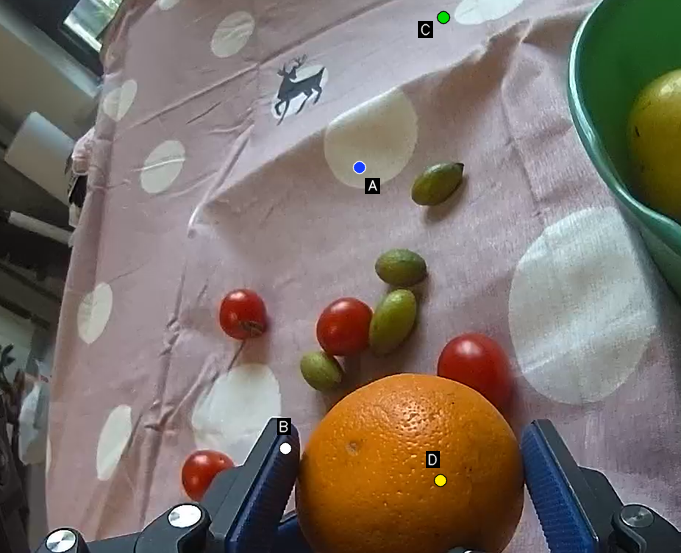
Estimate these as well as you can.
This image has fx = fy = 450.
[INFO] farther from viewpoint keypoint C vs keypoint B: keypoint C
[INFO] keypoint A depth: 0.281 m
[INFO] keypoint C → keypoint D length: 0.379 m
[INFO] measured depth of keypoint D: 0.093 m
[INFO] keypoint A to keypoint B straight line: 0.209 m
